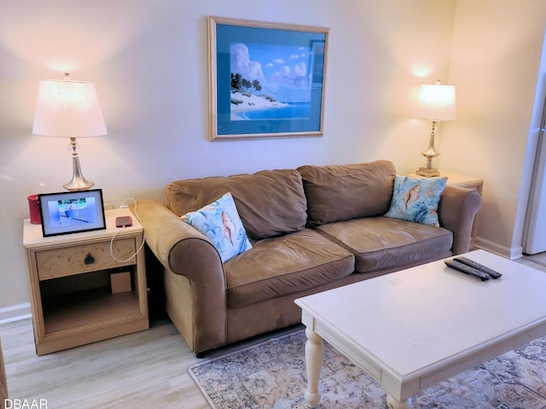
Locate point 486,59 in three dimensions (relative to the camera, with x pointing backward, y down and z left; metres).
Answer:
(-3.56, -1.21, -1.78)

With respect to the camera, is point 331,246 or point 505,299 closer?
point 505,299

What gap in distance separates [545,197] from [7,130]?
3.87 meters

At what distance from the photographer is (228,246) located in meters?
2.37

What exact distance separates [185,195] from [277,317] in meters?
0.93

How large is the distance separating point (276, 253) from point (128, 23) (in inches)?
63.4

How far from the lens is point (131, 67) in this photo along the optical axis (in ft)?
8.38

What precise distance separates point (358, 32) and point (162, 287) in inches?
94.4

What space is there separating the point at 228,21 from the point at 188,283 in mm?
1713

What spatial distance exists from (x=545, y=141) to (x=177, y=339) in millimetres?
3098

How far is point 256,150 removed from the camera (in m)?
3.13

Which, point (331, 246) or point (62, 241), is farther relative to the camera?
point (331, 246)

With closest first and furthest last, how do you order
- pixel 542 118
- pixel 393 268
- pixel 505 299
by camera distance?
pixel 505 299, pixel 393 268, pixel 542 118

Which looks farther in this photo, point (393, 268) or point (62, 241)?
point (393, 268)

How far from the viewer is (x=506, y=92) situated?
343 centimetres

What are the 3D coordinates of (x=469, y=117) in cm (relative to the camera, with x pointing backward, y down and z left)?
(-376, -77, -172)

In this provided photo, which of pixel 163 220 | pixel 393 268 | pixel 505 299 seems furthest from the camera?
pixel 393 268

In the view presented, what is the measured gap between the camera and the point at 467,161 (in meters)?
3.83

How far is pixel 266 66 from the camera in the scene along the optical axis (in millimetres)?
2976

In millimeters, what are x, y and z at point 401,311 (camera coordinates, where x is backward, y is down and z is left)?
(-1805, 446, -536)

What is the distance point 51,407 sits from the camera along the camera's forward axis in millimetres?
1865

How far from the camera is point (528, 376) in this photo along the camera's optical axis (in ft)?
6.98

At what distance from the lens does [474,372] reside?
215 centimetres
